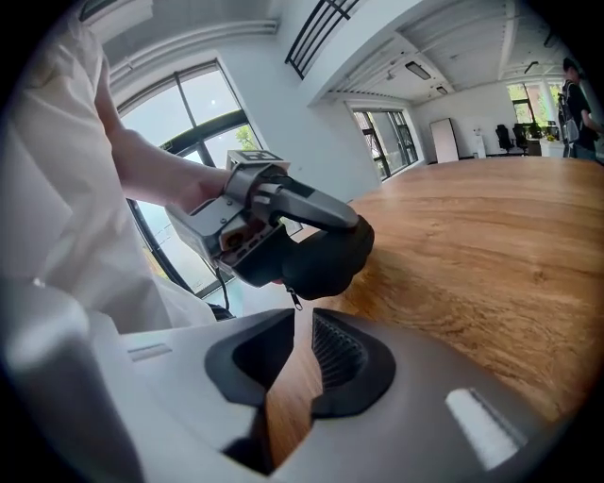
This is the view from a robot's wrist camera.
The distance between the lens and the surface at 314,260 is 4.5 inches.
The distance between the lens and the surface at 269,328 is 2.9 inches.
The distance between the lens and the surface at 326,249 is 4.6 inches.
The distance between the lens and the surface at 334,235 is 5.0 inches.
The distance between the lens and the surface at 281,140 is 83.5 inches.
